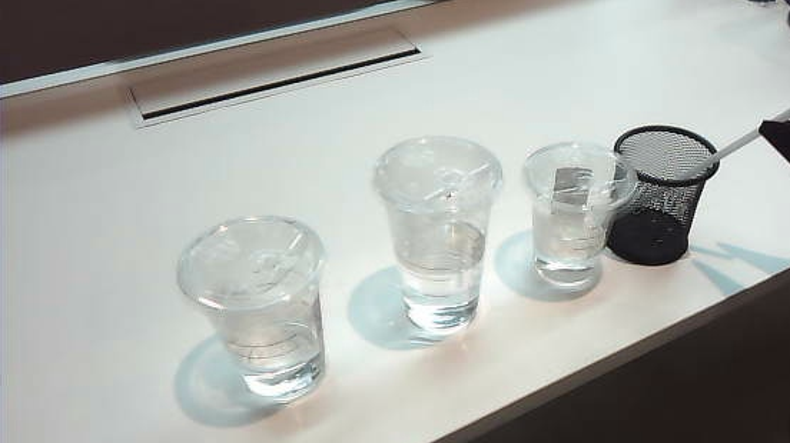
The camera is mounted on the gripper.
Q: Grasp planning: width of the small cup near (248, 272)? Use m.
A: That'd be about 0.081 m.
